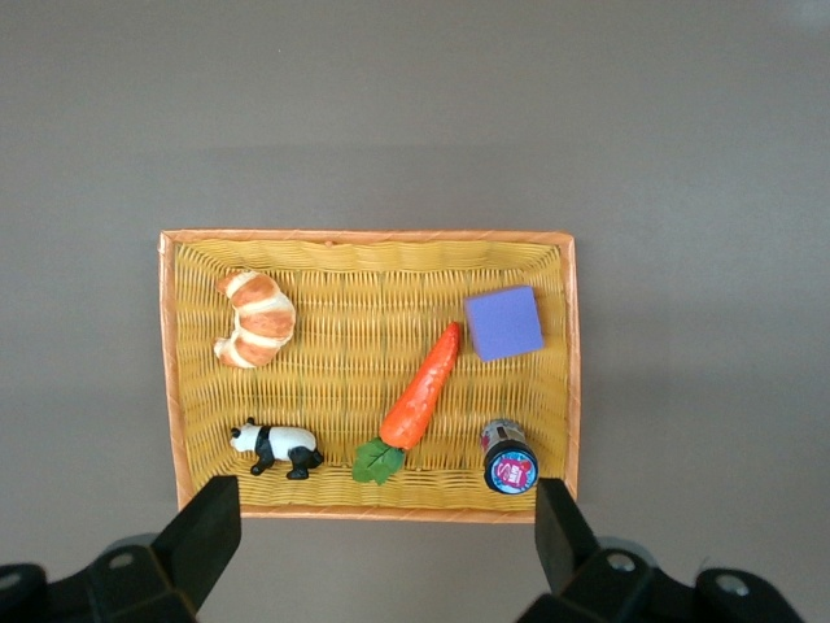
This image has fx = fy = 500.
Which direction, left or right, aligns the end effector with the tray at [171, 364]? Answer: For the tray at [171, 364], it's left.
